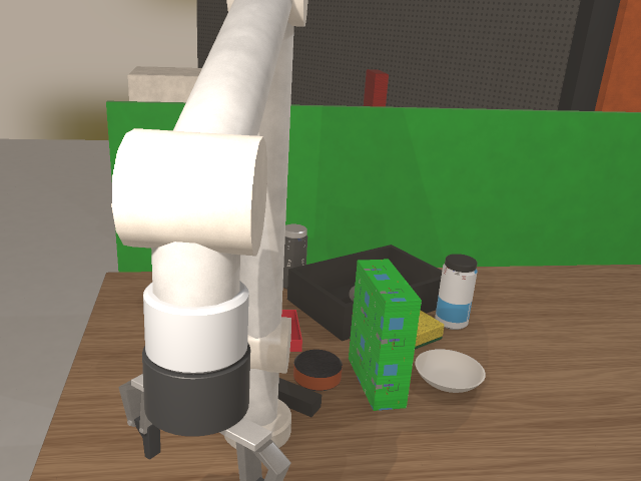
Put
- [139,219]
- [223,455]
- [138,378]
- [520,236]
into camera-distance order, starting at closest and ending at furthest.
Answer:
1. [139,219]
2. [138,378]
3. [223,455]
4. [520,236]

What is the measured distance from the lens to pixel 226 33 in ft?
1.731

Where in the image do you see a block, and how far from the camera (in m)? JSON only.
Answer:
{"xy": [298, 398], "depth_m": 0.964}

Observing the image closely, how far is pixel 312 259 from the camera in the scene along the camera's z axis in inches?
68.39

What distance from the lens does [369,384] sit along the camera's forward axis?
1004 mm

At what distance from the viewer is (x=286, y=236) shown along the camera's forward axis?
4.355 ft

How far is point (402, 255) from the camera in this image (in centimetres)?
142.7

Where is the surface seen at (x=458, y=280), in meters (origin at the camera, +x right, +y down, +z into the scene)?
(0.274, 0.079, 1.206)

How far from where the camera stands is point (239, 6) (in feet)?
1.887

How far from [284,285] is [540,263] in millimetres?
913

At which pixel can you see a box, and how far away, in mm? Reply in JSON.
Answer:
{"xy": [384, 333], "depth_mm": 932}

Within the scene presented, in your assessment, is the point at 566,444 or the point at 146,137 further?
the point at 566,444

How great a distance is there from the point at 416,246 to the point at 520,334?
56.7cm

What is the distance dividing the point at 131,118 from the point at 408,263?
0.782 metres

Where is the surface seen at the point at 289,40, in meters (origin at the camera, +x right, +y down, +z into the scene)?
(-0.036, -0.235, 0.699)

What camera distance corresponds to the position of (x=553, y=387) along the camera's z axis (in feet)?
3.568

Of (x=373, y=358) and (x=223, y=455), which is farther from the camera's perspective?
(x=373, y=358)

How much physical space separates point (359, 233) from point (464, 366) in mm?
691

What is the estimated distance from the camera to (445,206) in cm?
174.6

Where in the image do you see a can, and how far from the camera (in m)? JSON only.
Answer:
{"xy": [317, 370], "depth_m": 1.023}

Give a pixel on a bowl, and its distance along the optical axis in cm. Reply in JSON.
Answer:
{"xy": [450, 370], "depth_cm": 110.7}
